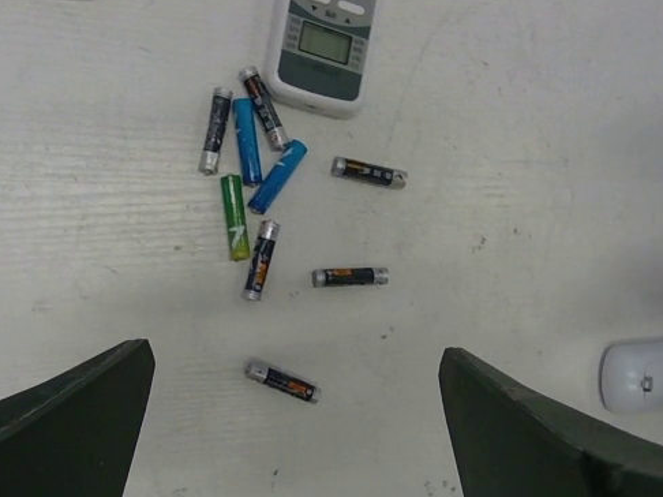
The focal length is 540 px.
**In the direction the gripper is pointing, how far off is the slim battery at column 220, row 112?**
16.0 centimeters forward.

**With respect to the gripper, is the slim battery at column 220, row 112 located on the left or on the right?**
Left, as far as I can tell.

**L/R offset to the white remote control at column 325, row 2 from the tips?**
I'd say 0.8 centimeters right.

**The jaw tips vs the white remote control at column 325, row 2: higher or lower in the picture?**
The jaw tips are lower in the picture.

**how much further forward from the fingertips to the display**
19.2 centimeters or so.

